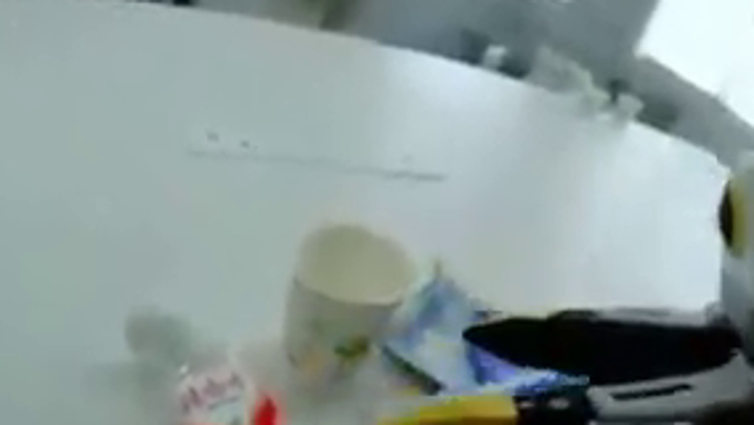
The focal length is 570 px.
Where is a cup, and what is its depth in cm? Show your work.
Pixel: (354, 274)
Opposite edges: (291, 367), (376, 235)
Apparent size = √((376 - 291)² + (367 - 235)²) = 157 px
True size ≈ 9.0 cm
Depth = focal length · true size / apparent size = 570 · 9.0 / 157 = 32.7 cm
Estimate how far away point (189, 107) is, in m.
0.573
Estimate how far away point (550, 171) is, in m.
0.826
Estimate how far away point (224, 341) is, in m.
0.336
